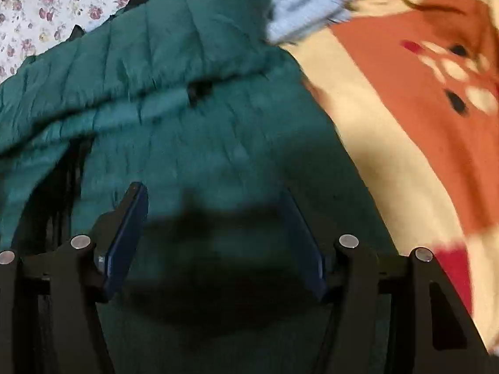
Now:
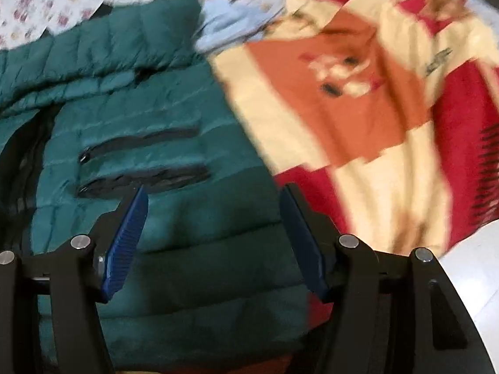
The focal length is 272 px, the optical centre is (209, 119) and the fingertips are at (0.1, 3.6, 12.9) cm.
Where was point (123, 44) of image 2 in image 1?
[167, 50]
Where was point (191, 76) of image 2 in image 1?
[273, 93]
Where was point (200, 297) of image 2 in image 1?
out of view
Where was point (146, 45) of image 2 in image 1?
[201, 49]
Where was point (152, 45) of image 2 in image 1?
[208, 48]
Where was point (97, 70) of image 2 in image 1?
[134, 89]
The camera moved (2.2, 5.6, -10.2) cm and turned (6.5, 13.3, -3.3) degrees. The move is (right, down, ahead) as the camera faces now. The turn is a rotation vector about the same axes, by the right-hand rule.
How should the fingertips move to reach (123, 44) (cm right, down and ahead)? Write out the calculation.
In image 1: (167, 50)
Lens distortion: too large to triangulate
Depth ≈ 33.2 cm
Right of the camera ≈ -11.1 cm
Down from the camera ≈ -9.7 cm
From the fingertips = (right, down, depth) - fingertips = (-11.1, -9.7, 33.2) - (0.1, 3.6, 12.9) = (-11.2, -13.3, 20.3) cm
Between the fingers? no
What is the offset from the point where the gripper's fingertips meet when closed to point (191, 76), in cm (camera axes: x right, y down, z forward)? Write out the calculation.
In image 1: (273, 93)
Lens distortion: small
With the camera's turn undone = (273, 93) rotated by (-6.5, -13.3, 3.3) degrees = (209, 126)
Disparity in y = 126 - 76 = 50 px
Pixels from centre = 126 - 119 = 7 px
Depth = (focal length * move down - pixels from centre * move ahead) / disparity = (272 * 5.6 - 7 * (-10.2)) / 50 = (1523.2 - (-71.4)) / 50 = 1594.6 / 50 = 31.9 cm
Right of the camera = (x - centre x) * depth / focal length = (191 - 209) * 31.9 / 272 = -2.1 cm
Down from the camera = (y - centre y) * depth / focal length = (76 - 119) * 31.9 / 272 = -5.0 cm
From the fingertips = (right, down, depth) - fingertips = (-2.1, -5.0, 31.9) - (0.1, 3.6, 12.9) = (-2.2, -8.6, 19.0) cm
Between the fingers? no
